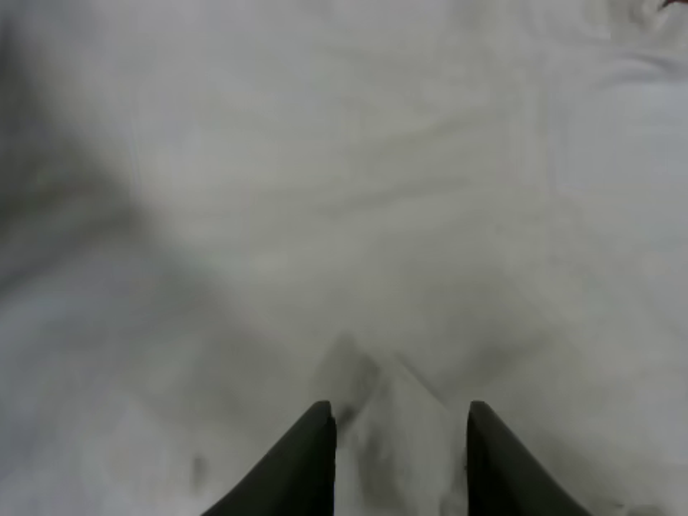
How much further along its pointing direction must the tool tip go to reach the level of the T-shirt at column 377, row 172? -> about 8.1 cm
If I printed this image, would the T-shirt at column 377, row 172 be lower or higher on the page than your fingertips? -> higher
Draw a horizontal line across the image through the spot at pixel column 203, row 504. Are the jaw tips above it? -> yes
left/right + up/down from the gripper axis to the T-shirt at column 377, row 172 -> left: 0.8 cm / up: 3.0 cm
